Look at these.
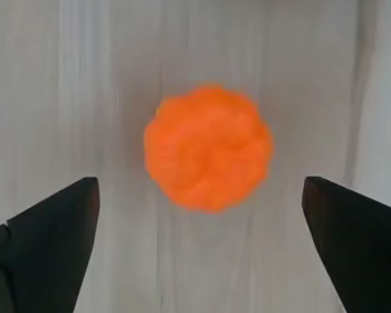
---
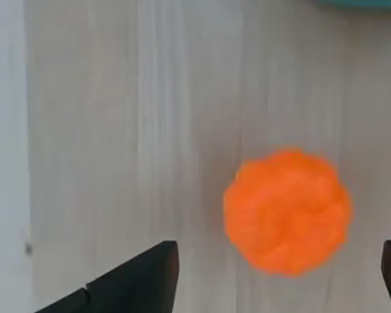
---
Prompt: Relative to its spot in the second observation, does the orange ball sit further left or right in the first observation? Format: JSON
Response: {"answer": "left"}

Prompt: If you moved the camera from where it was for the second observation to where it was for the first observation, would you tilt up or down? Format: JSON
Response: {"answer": "down"}

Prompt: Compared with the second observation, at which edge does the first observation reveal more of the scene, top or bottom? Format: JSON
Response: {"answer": "bottom"}

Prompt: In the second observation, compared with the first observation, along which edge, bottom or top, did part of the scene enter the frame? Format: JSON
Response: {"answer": "top"}

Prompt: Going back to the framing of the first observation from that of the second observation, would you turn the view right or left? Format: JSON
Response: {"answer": "right"}

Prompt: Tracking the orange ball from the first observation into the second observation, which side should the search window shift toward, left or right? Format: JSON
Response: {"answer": "right"}

